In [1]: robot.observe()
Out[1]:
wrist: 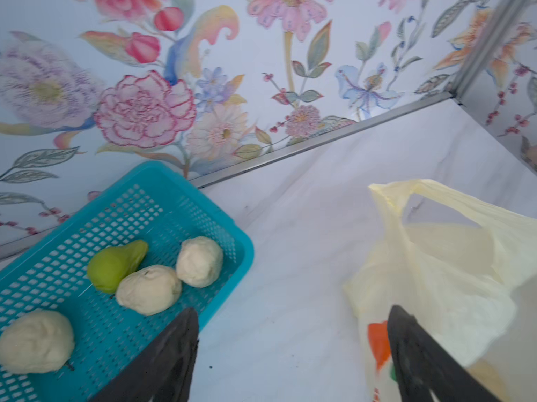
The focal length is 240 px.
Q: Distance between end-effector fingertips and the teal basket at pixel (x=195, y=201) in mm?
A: approx 314 mm
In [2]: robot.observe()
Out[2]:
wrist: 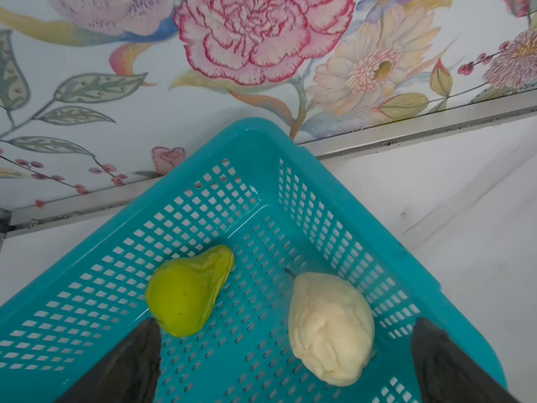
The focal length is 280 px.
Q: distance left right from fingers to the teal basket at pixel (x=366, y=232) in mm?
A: For the teal basket at pixel (x=366, y=232): 57 mm to the right.
